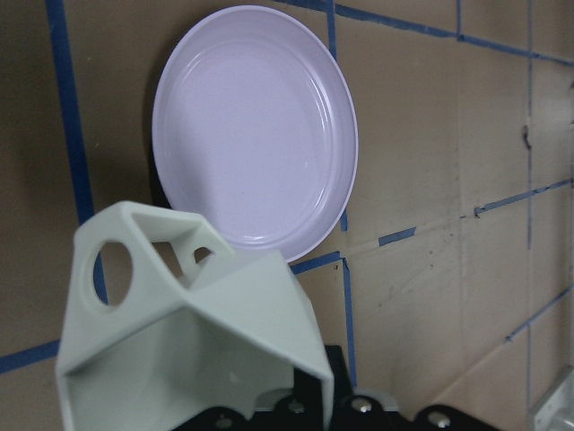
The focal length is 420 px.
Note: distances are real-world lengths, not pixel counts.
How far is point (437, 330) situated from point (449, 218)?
15.3cm

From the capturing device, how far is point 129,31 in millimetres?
271

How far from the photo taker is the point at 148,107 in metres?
0.282

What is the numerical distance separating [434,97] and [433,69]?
0.110 feet

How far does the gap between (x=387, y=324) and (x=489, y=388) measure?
1.112ft

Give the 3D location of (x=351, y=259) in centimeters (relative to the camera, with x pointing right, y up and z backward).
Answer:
(6.5, -4.5, -43.5)

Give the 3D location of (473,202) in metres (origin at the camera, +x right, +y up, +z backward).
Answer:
(0.271, 0.022, -0.611)

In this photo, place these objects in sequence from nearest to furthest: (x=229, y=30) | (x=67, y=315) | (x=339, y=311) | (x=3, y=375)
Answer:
(x=67, y=315) < (x=3, y=375) < (x=229, y=30) < (x=339, y=311)

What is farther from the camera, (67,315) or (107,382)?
(67,315)

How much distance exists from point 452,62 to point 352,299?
34.1 cm

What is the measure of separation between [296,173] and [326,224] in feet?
0.174

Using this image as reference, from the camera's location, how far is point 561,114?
0.849 metres

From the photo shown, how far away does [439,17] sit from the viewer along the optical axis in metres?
0.511

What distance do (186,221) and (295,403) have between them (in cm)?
14.8

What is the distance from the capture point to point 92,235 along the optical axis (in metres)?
0.208

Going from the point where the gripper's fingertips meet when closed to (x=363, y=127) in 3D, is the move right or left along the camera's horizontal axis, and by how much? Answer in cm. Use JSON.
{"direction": "right", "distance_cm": 6.5}

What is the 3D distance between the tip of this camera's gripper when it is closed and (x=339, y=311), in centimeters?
27.3

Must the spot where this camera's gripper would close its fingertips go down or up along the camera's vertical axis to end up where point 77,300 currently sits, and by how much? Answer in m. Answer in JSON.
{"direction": "up", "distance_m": 0.021}

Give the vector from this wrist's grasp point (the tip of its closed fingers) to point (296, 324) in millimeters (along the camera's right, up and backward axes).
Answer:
(-9, 12, -16)

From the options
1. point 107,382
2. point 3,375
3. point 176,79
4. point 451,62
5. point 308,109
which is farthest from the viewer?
point 451,62

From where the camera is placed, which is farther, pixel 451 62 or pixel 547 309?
pixel 547 309

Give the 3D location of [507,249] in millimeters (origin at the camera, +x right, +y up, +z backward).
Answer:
(369, -54, -705)

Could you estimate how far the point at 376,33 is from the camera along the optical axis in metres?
0.437

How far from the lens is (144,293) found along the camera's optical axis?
15.9cm

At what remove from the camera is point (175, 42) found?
291mm

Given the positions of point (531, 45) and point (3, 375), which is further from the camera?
point (531, 45)

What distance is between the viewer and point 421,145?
20.09 inches
